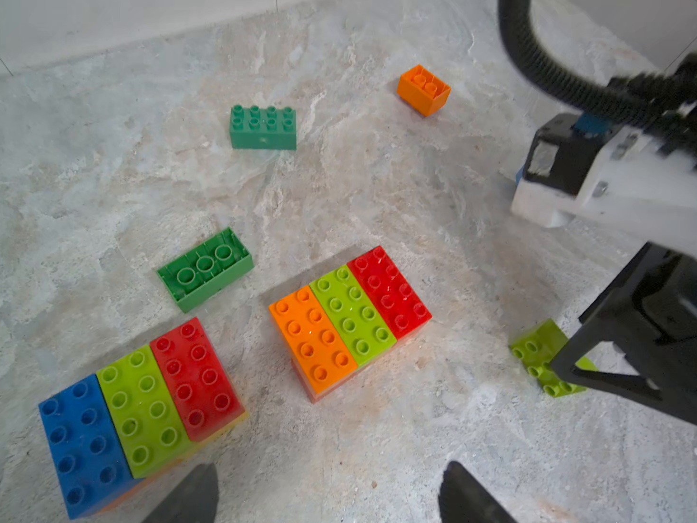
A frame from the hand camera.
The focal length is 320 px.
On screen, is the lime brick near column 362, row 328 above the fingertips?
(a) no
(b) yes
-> b
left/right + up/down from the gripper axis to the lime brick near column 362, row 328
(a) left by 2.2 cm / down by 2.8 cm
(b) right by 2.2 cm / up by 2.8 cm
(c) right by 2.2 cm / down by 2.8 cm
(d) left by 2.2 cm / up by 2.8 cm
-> c
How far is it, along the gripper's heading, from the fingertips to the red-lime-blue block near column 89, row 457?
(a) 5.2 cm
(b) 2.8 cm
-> a
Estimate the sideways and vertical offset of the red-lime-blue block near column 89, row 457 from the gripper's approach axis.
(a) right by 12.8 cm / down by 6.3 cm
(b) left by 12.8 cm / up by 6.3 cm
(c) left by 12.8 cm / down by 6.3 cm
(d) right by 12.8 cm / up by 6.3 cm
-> c
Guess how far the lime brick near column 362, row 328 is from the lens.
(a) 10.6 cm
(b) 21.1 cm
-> b
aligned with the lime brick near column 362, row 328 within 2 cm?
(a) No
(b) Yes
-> a
